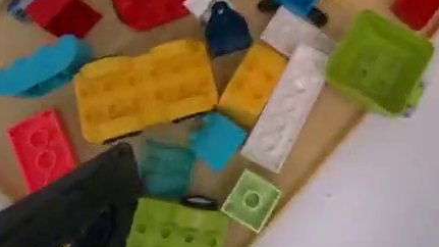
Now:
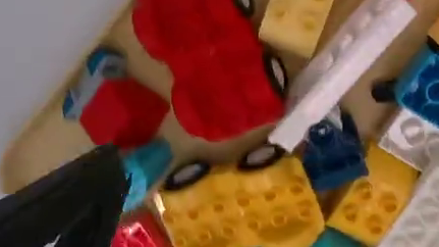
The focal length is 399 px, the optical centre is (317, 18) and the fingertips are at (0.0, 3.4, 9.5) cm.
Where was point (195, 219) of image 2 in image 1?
[108, 92]
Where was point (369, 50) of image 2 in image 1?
out of view
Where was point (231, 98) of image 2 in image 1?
out of view
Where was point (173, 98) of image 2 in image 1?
out of view
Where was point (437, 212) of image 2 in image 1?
[303, 85]
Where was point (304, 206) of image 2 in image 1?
[202, 79]
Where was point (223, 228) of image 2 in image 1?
[132, 99]
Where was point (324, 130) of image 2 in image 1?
[222, 11]
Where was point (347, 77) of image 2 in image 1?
out of view
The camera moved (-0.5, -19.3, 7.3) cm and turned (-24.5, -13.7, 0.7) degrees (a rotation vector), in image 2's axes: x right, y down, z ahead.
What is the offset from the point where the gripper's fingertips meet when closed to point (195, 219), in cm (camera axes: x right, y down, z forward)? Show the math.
Same point in image 1: (108, 92)
Lens distortion: small
Without the rotation = (108, 92) rotated by (24.5, 13.7, -0.7) degrees = (217, -79)
Shift in y = -79 - 219 = -298 px
Pixels from centre = -79 - 18 = -97 px
Depth = (focal length · move down - pixels from centre · move ahead) / shift = (399 · (-19.3) - (-97) · 7.3) / (-298) = (-7700.7 - (-708.1)) / (-298) = -6992.6 / (-298) = 23.5 cm
Right of the camera ≈ -7.3 cm
Down from the camera ≈ 12.0 cm
From the fingertips = (right, down, depth) - fingertips = (-7.3, 12.0, 23.5) - (0.0, 3.4, 9.5) = (-7.3, 8.6, 14.0) cm
Between the fingers? no
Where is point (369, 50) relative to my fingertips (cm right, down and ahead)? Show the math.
Same point in image 1: out of view, so can't triangulate
Estimated depth ≈ 19.2 cm
Right of the camera = (x - centre x) · depth / focal length = (369 - 317) · 19.2 / 399 = 2.5 cm
Down from the camera = (y - centre y) · depth / focal length = (50 - 18) · 19.2 / 399 = 1.5 cm
From the fingertips = (right, down, depth) - fingertips = (2.5, 1.5, 19.2) - (0.0, 3.4, 9.5) = (2.5, -1.9, 9.7) cm
Between the fingers? no
